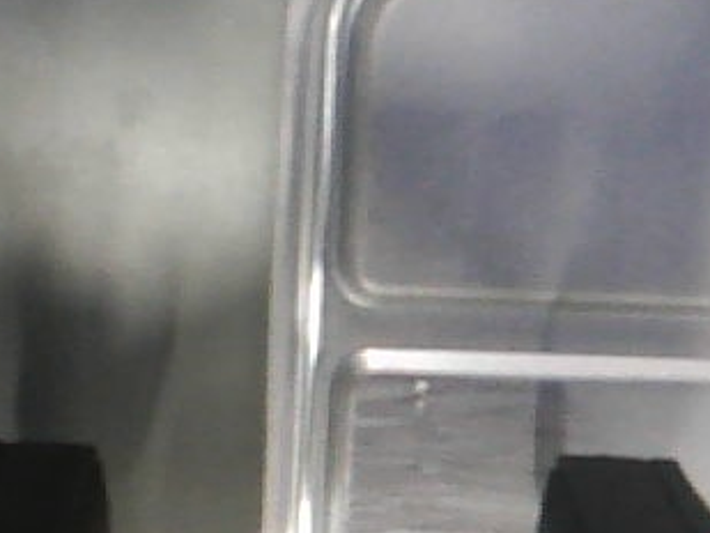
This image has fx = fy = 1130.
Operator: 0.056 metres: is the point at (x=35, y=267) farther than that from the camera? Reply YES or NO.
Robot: YES.
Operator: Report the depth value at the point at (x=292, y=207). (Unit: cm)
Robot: 13.8
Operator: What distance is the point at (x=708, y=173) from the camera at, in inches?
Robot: 5.6
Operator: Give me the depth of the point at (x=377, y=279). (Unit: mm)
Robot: 140
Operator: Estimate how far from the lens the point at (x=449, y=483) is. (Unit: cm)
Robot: 14.6
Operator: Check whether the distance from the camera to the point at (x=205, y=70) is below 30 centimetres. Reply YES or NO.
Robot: YES.
